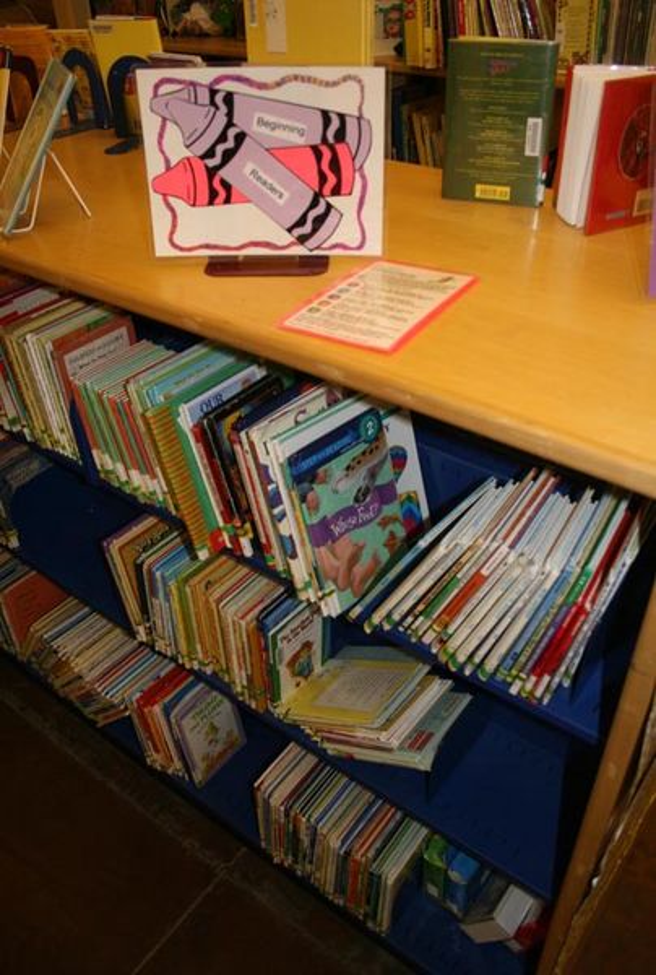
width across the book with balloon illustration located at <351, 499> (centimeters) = 16.5
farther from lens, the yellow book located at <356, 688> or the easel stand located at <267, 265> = yellow book
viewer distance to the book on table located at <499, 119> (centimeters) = 112.5
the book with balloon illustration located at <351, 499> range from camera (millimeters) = 1119
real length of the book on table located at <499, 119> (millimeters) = 181
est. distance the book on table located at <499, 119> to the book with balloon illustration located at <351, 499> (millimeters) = 449
